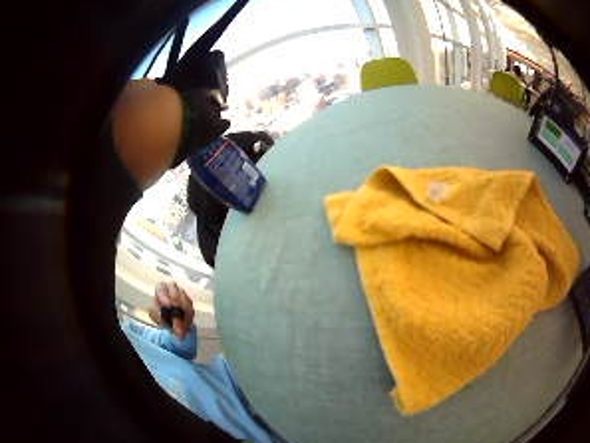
Work out how much farther point (400, 183) lies from the camera than point (434, 324) does. Answer: 7.9 cm
Can you see whether point (247, 322) or point (386, 223) is farther from the camera? Answer: point (247, 322)
Please tell me the depth of point (213, 155) as seen from the camera. Answer: 24.8 cm
Tell me which of point (279, 86) and point (298, 306) is more distant from the lens. Answer: point (279, 86)
